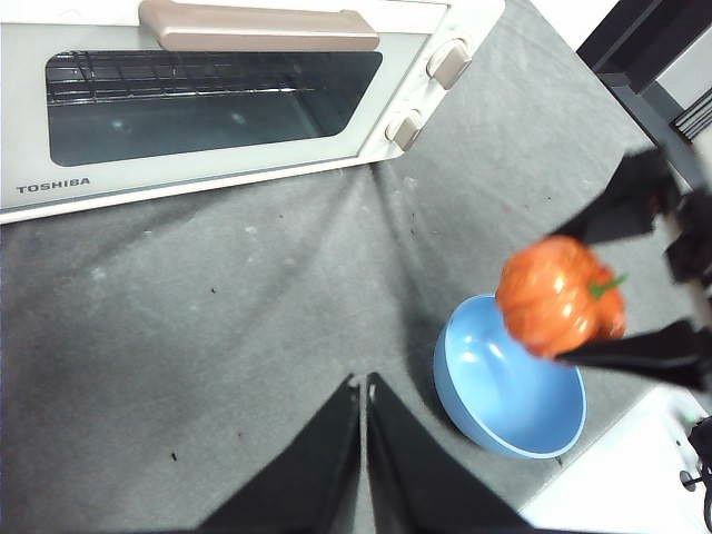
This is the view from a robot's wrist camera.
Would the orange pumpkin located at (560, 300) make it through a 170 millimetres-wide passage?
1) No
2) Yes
2
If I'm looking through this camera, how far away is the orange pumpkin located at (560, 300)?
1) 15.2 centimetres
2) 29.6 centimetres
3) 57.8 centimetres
2
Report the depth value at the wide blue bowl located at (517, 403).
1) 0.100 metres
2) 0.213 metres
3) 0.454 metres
3
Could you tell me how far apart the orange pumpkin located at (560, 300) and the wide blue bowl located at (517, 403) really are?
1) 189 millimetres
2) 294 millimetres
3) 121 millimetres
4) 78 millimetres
1
